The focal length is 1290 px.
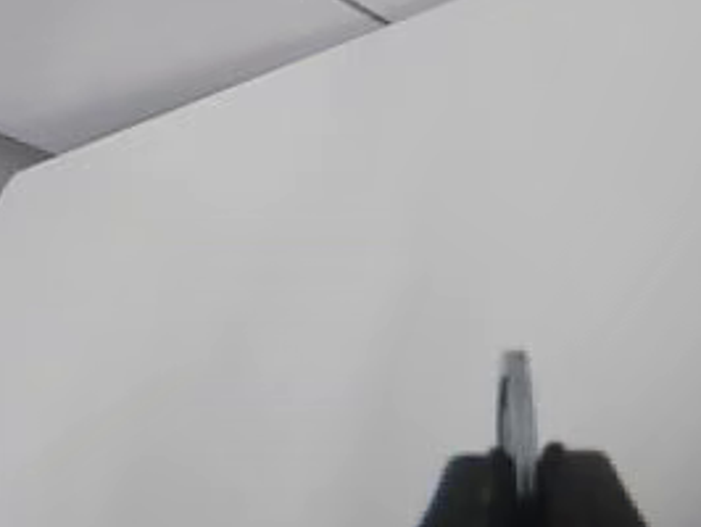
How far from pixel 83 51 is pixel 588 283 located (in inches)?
14.55

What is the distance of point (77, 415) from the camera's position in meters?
0.635

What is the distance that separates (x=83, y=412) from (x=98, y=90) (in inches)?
6.72

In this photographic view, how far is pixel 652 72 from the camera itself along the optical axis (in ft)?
1.167

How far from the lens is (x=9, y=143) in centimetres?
90.2

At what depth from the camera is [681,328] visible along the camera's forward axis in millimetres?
310

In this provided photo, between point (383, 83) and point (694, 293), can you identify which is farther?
point (383, 83)

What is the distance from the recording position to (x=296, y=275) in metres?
0.496

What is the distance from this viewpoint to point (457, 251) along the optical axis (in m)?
0.409

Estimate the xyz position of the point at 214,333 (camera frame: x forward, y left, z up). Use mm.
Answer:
(539, 54, -28)

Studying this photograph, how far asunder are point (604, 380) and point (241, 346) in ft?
0.705

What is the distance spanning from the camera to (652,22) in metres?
0.364

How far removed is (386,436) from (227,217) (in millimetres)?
187

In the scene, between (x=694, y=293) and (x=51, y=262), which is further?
(x=51, y=262)

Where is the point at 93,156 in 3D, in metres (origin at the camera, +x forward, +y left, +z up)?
(0.745, 0.140, 0.059)

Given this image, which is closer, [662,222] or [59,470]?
[662,222]

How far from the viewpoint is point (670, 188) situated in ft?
1.087
